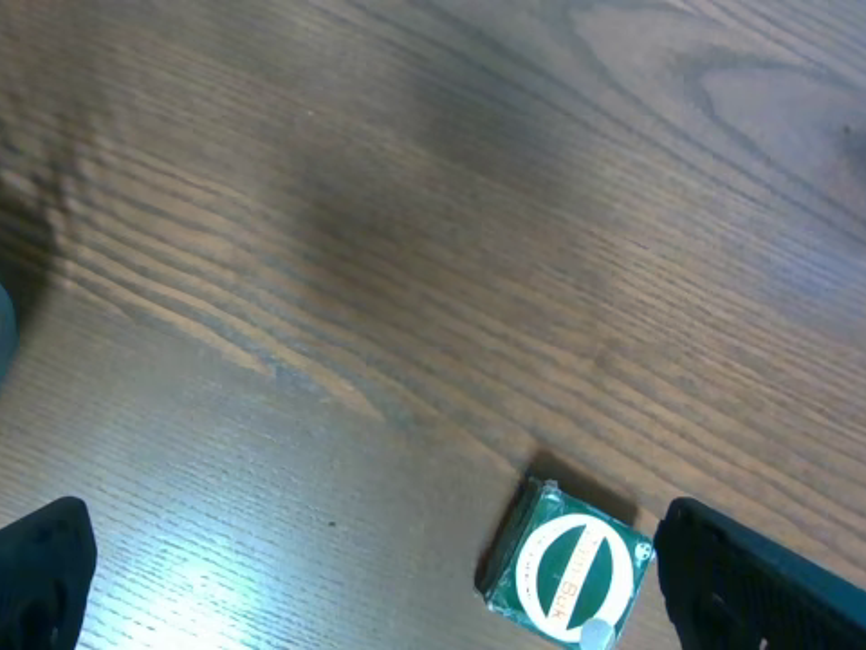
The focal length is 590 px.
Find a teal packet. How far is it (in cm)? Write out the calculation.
Position in the image: (560, 580)
Opposite edges: (500, 534), (633, 602)
Span in the image = sqrt((633 - 500)**2 + (602 - 534)**2) = 149 px
Physical span ~ 6.6 cm
Distance from the camera = focal length * physical span / span in the image = 590 * 6.6 / 149 = 26.1 cm
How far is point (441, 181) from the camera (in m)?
0.32
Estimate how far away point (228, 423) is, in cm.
28.6
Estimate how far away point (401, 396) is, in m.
0.30
